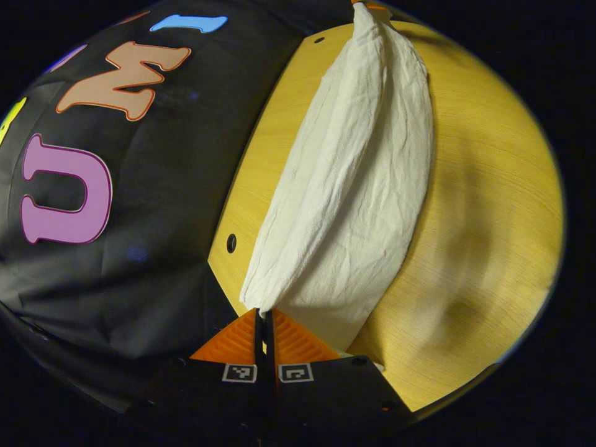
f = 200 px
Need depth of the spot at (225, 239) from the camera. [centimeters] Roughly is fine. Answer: Maybe 51 cm.
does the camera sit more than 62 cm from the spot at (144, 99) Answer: no
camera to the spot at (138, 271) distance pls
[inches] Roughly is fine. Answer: Looks like 16 in.
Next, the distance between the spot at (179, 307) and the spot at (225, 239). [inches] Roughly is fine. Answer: Best guess: 12 in.
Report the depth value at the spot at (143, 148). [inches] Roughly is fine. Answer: Around 13 in.
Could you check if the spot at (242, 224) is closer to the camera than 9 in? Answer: no
